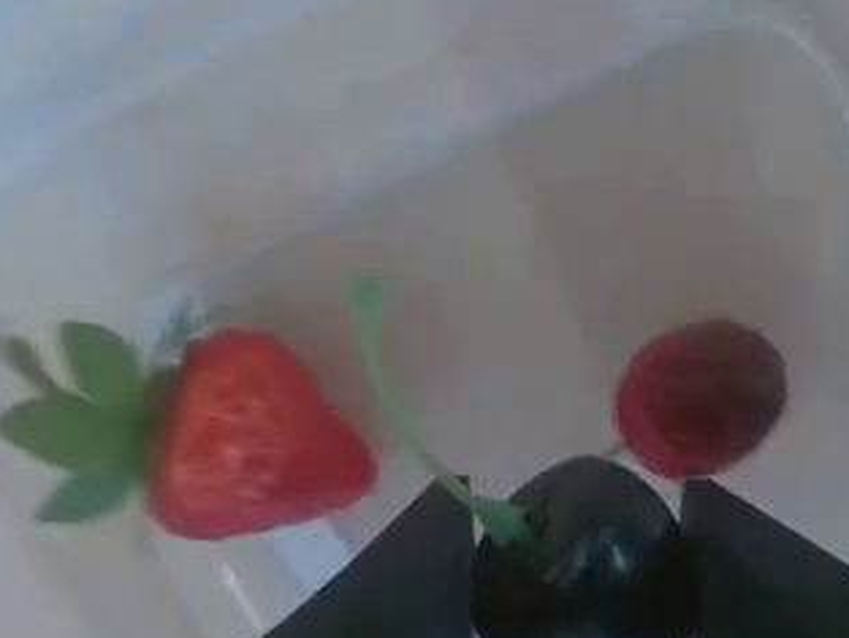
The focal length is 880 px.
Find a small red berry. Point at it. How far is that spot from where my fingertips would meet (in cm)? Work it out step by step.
Where the fingertips would meet: at (593, 523), depth ~ 10.9 cm
Small red berry: at (701, 397), depth ~ 12.3 cm
Ahead = object depth - fingertip depth = 12.3 - 10.9 = 1.4 cm
Right of the fingertips ~ 1.7 cm
Down from the fingertips ~ -1.5 cm
Total distance = sqrt(ahead**2 + right**2 + down**2) = sqrt(1.4**2 + 1.7**2 + (-1.5)**2) = 2.7 cm
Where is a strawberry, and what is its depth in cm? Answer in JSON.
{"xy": [256, 433], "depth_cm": 12.7}
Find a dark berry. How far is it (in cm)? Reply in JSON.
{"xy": [579, 609], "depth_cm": 9.0}
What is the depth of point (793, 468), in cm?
13.4
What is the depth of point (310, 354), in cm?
13.8
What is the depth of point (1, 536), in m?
0.161
